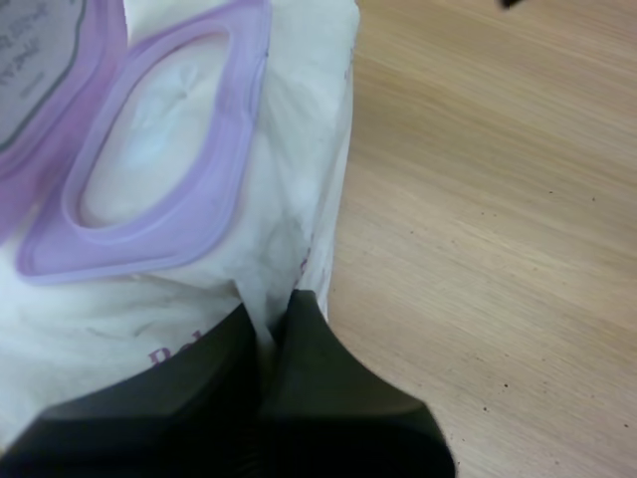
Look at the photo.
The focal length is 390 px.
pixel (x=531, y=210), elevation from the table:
0 mm
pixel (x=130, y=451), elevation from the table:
110 mm
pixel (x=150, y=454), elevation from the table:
109 mm
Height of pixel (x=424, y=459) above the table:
113 mm
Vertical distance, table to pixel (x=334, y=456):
110 mm
